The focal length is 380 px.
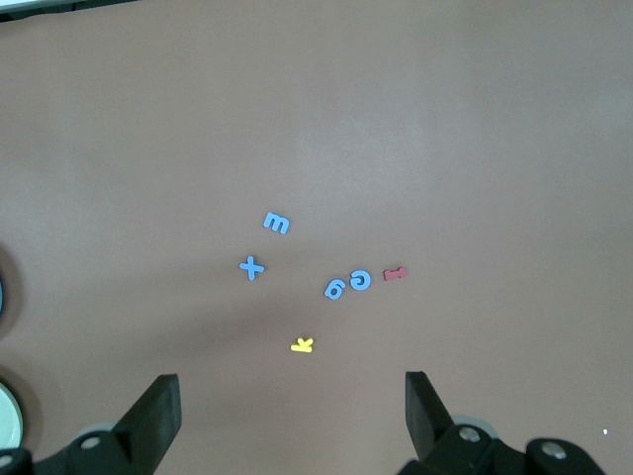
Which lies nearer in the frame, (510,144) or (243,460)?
(510,144)

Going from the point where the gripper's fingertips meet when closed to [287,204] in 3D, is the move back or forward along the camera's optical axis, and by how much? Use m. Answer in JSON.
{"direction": "forward", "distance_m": 0.429}

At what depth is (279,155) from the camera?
586mm

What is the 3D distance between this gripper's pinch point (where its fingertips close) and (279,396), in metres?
0.502

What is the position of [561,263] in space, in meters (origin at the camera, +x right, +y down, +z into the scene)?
(0.391, 0.040, 0.612)

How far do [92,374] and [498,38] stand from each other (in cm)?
82.7

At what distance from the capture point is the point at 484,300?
2.017ft

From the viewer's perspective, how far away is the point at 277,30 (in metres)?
0.568

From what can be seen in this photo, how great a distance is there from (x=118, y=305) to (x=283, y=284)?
0.865 ft

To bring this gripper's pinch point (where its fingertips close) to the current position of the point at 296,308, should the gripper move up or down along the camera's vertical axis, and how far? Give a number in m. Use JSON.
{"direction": "down", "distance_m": 0.050}

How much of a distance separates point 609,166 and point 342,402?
1.866 ft

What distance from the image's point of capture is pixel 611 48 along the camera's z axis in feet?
1.908

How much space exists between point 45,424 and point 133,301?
25.3 centimetres

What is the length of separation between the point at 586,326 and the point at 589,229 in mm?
160

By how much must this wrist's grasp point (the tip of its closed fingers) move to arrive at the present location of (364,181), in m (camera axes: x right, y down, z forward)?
(0.082, -0.149, 0.429)

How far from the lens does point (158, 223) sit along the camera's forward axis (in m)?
0.591

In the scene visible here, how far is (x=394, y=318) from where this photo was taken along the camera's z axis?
614 millimetres

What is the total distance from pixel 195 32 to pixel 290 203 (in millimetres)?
291

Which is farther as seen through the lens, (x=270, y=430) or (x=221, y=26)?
(x=270, y=430)

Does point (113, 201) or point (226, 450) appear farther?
point (226, 450)

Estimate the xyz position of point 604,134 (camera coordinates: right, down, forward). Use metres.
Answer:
(0.449, -0.165, 0.594)

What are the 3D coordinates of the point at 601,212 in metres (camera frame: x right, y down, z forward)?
(0.453, -0.043, 0.605)

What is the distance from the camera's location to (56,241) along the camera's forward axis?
59.0 centimetres

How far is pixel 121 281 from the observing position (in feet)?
1.964

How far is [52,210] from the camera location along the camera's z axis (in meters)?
0.586
